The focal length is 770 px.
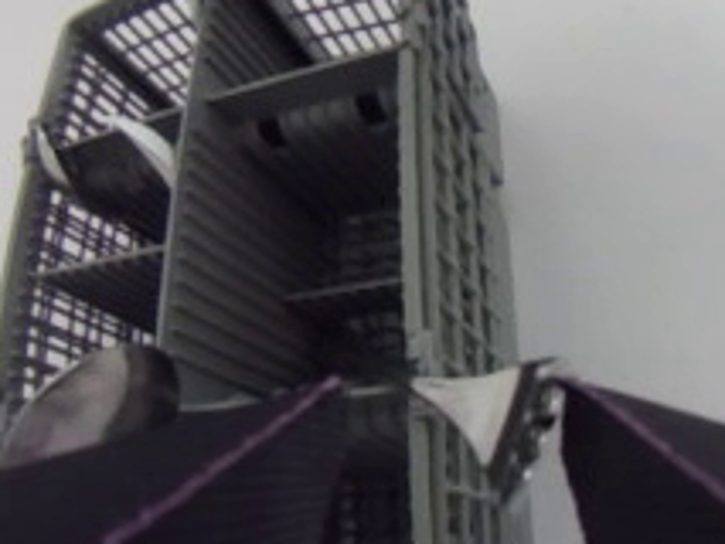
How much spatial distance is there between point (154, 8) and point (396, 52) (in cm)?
11.5

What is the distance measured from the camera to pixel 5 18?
54.6 cm

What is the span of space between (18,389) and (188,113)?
0.105m

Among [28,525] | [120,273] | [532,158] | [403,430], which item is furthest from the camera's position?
[532,158]

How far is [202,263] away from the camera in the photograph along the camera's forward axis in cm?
22.2

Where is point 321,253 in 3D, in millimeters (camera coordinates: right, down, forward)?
(-16, -7, 297)

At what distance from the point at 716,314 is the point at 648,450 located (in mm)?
205

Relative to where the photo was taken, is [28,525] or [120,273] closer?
[28,525]

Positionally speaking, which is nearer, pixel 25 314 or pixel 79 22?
pixel 25 314

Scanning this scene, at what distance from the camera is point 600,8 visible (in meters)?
0.322

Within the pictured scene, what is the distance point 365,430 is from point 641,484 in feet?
0.422

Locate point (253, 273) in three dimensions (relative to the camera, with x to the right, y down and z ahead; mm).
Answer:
(-35, 1, 247)

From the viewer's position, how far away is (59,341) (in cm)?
25.8

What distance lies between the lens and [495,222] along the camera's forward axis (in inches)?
10.95

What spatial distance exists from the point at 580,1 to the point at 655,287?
143 mm

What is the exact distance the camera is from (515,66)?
1.084ft

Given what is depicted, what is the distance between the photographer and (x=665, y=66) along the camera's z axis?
0.299 m

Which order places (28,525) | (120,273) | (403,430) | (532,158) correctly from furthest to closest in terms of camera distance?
(532,158)
(120,273)
(403,430)
(28,525)

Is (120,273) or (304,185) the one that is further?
(304,185)

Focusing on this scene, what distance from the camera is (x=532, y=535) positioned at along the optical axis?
0.258 metres

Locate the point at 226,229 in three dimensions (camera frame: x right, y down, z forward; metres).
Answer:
(-0.042, -0.013, 0.237)

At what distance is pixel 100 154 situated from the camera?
0.259 metres
